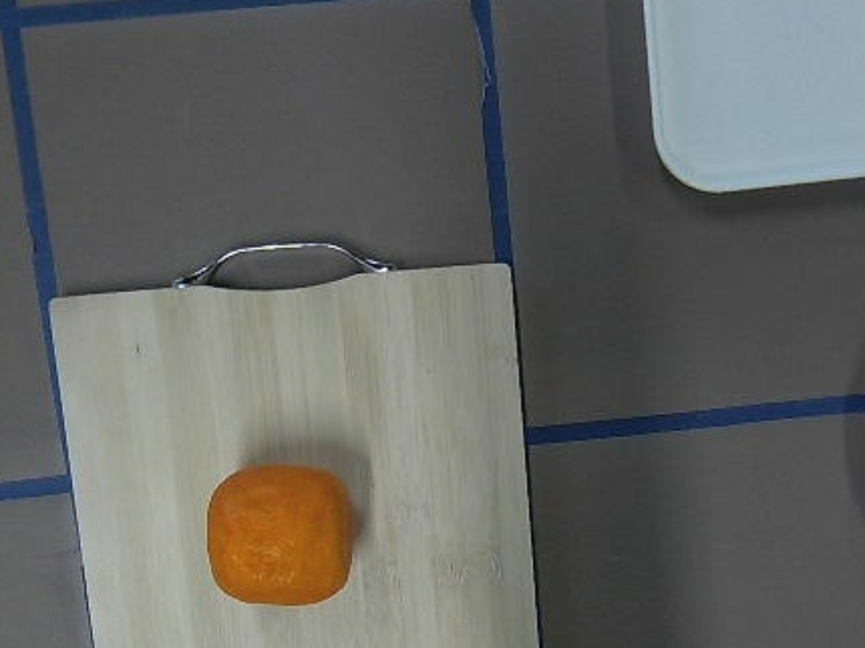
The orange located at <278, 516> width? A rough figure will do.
Roughly 7 cm.

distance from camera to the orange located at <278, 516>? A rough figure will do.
Roughly 43 cm.

